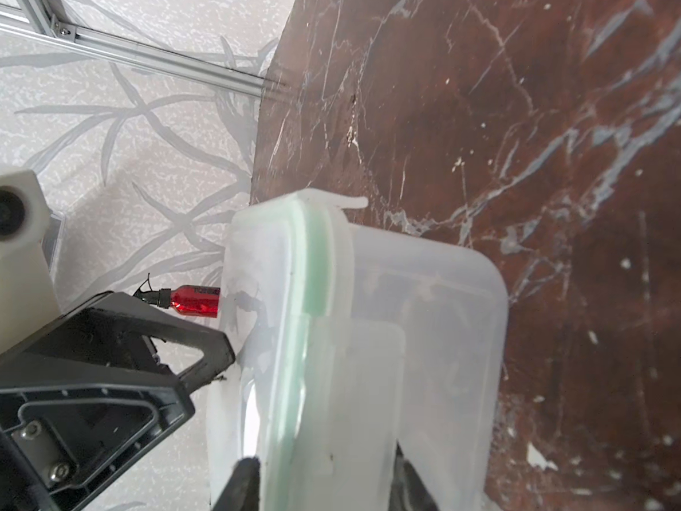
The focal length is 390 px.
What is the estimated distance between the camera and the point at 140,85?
2.460 feet

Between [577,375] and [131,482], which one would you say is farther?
[131,482]

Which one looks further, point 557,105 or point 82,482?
point 82,482

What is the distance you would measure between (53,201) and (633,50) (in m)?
0.84

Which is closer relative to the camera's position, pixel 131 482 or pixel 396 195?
pixel 396 195

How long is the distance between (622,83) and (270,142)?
1.804 feet

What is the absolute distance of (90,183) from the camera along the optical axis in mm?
710

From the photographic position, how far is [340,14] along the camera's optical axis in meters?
0.33

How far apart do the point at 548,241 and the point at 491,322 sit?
28 millimetres

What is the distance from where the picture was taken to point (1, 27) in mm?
655

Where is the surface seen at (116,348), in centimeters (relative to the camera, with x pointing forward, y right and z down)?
(19.4, -11.7, 4.5)

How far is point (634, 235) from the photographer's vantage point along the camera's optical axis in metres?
0.10

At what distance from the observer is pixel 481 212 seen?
14.5 cm

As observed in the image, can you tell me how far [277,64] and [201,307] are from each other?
0.39m

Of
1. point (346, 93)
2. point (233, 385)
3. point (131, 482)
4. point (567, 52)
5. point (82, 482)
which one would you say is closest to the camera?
point (567, 52)

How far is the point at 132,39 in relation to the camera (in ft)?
2.35

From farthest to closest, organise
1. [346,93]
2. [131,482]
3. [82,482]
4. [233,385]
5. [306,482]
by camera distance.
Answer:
[131,482]
[346,93]
[233,385]
[82,482]
[306,482]

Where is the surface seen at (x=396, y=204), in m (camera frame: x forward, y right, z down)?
(0.204, 0.028, -0.025)

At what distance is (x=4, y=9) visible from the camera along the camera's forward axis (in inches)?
25.28

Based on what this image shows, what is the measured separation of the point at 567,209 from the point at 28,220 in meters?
0.21

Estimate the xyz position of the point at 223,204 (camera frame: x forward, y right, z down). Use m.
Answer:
(0.800, -0.250, -0.101)

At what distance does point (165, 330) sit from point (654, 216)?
7.15 inches

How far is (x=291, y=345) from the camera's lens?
90 mm
